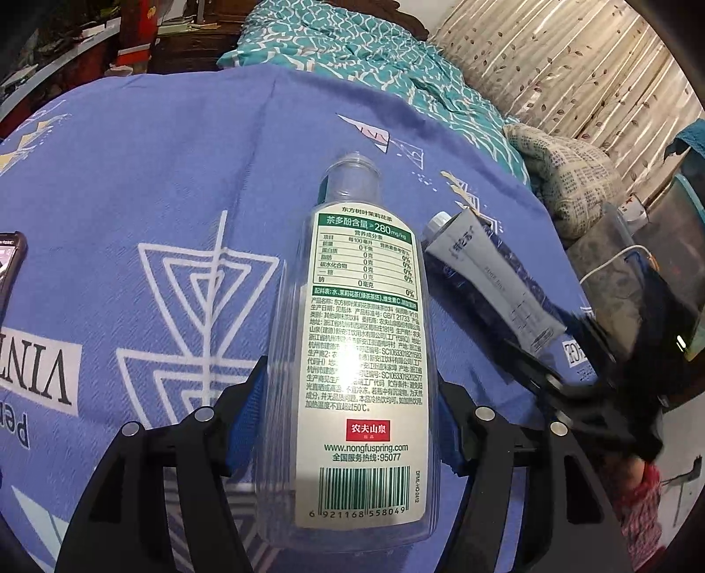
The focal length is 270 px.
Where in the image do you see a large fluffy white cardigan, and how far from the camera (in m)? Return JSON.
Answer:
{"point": null, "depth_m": null}
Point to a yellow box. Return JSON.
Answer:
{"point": null}
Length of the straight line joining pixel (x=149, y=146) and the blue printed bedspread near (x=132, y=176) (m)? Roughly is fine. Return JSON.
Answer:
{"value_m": 0.05}
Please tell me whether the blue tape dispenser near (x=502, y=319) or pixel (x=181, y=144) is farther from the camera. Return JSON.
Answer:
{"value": null}
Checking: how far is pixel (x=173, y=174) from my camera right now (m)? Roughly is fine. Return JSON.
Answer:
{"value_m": 0.15}
